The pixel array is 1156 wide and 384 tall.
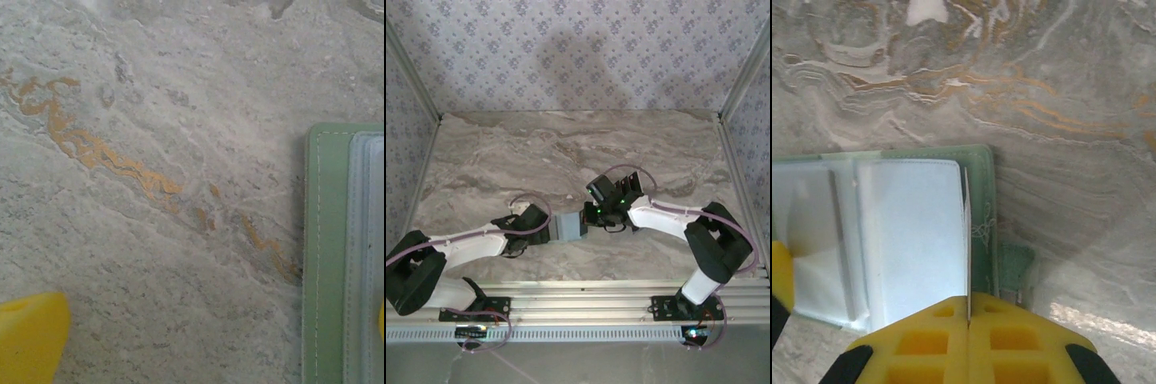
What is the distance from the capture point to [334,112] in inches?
3.96

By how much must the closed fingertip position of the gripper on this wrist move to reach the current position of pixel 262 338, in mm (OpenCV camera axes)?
(13, 12, 7)

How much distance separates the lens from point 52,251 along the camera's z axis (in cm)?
10.5

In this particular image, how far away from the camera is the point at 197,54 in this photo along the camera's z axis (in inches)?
4.14

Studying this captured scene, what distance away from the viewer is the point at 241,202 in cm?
10.2

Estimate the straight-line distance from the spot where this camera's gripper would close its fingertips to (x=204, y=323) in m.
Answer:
0.01

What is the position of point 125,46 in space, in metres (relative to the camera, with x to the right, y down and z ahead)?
(-0.022, -0.049, 0.107)

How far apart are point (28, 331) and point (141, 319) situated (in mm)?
33

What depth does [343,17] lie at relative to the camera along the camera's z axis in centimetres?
10.2

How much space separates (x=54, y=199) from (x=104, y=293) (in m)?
0.04

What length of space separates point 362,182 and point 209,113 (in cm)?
5.4

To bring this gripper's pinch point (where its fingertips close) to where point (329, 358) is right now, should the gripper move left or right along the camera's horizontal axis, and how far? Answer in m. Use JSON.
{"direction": "right", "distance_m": 0.034}

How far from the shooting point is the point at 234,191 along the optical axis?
0.10 m

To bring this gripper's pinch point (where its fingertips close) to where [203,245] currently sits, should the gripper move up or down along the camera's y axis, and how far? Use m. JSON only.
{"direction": "up", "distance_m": 0.018}

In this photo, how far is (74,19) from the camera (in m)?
0.11

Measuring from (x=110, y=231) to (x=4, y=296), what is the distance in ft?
0.13

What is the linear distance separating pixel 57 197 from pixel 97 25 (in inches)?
2.33

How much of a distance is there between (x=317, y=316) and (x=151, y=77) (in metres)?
0.09

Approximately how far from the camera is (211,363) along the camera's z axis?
10.0 centimetres

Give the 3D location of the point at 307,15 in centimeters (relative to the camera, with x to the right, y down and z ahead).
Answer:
(3.9, -6.0, 10.3)

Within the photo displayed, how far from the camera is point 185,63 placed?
10.5cm

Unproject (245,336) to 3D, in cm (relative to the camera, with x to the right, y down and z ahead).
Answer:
(1.7, 4.6, 9.9)
